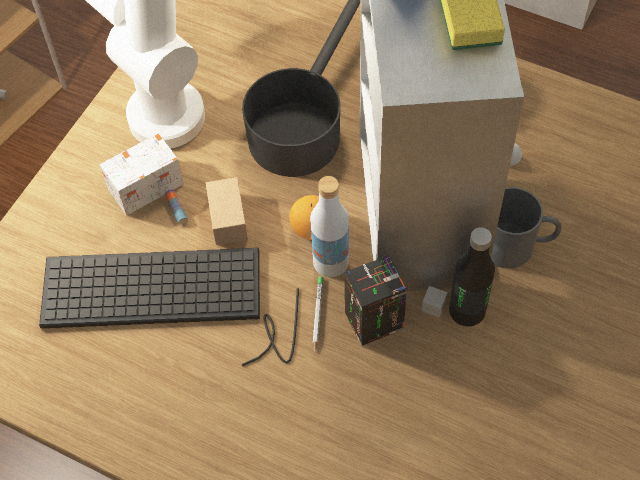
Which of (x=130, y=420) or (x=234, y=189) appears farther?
(x=234, y=189)

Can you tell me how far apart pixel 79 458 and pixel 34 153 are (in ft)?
4.752

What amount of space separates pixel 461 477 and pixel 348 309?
31.6cm

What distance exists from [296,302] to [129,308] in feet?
0.892

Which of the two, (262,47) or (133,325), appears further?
(262,47)

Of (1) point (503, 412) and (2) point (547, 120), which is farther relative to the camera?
(2) point (547, 120)

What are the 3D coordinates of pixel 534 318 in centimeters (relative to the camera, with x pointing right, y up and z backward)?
(34.7, -12.7, -181.4)

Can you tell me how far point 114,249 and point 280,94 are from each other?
16.24 inches

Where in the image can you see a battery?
(176, 207)

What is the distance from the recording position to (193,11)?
2178 mm

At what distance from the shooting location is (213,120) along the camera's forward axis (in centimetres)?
203.9

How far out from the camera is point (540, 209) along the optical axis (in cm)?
179.8

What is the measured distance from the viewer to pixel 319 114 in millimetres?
2035

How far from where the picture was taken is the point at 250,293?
6.011 ft

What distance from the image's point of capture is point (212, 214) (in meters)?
1.873

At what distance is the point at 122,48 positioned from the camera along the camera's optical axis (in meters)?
1.857

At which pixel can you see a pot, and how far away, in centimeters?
[296, 113], 203.8 centimeters

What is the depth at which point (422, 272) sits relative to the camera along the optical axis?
1795 millimetres

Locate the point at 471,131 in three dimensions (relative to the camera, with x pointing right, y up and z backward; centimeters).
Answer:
(20.0, 14.3, -147.9)
